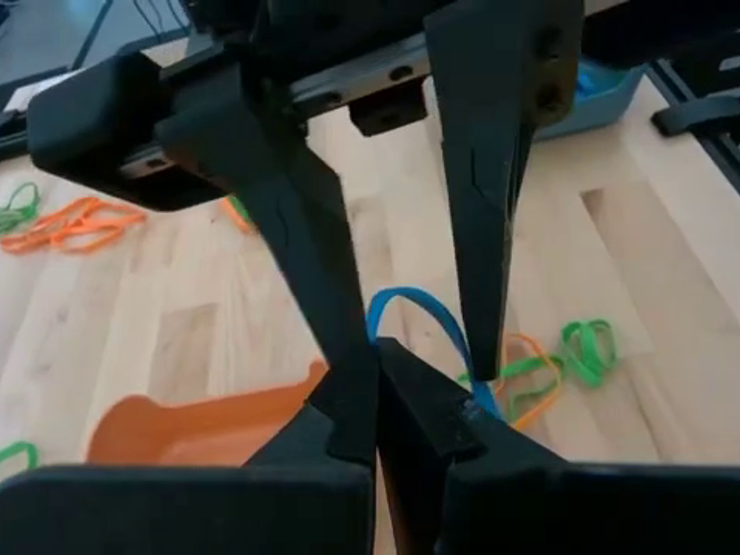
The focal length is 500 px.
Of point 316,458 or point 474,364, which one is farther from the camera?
point 474,364

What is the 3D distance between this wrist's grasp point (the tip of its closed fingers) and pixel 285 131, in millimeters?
66

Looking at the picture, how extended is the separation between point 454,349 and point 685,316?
0.439ft

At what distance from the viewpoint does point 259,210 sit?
12.2 centimetres

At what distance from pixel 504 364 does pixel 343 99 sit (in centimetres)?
21.6

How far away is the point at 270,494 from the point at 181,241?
430 mm

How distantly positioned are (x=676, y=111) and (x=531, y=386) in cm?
25.2

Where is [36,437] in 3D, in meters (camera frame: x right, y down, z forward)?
(-0.243, 0.116, 0.340)

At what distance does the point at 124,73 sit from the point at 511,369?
25.4cm

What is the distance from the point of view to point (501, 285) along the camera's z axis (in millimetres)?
108

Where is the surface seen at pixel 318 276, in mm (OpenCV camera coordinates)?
(-12, 0, 118)

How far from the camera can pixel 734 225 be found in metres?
0.336

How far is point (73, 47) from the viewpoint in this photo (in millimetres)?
2889

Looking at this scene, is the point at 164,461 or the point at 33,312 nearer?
the point at 164,461

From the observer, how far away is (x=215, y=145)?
118 millimetres

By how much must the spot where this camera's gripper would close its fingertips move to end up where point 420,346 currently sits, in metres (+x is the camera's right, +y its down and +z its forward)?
(0.031, 0.024, 0.218)

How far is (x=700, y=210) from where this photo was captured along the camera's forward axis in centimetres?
34.8

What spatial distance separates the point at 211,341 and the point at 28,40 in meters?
3.854

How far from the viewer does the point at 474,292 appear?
0.357 feet

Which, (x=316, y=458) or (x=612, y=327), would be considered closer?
(x=316, y=458)

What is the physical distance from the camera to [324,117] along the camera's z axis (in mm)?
493

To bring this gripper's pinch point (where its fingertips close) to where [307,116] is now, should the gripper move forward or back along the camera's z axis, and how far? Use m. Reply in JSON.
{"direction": "forward", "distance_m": 0.032}

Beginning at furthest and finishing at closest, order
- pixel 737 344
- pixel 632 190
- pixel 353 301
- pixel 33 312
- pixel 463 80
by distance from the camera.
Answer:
pixel 33 312 → pixel 632 190 → pixel 737 344 → pixel 353 301 → pixel 463 80

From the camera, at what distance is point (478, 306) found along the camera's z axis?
0.109 meters

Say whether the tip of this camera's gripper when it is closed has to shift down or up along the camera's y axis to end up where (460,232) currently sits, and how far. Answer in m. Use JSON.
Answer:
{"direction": "up", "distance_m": 0.030}

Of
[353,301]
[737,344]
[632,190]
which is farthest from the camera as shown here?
[632,190]

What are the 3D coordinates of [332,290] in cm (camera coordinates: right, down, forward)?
(-0.9, 0.3, 11.8)
